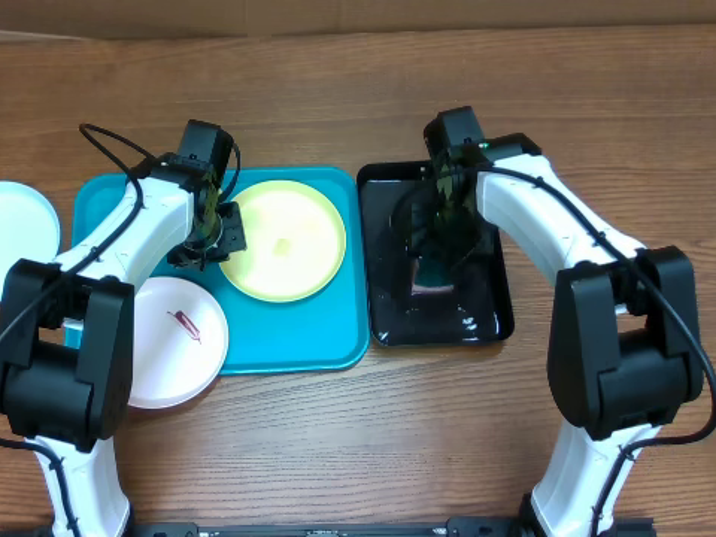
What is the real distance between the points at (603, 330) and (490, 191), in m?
0.194
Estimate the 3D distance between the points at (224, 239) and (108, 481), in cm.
32.5
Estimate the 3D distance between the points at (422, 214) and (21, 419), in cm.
53.1
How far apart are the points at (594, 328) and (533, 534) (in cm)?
30.9
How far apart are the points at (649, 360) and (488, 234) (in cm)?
35.5
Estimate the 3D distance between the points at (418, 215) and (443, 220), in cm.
5.5
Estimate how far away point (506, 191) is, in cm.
61.3
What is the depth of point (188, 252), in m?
0.851
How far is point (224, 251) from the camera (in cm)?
84.5
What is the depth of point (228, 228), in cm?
85.2
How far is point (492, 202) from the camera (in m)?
0.637
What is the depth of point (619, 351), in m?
0.489
